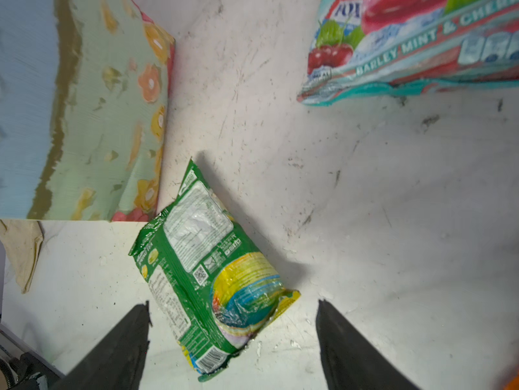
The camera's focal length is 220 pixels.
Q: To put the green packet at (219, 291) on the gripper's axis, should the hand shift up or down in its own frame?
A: You'd move down.
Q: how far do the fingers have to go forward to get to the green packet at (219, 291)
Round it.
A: Something like 2 inches.
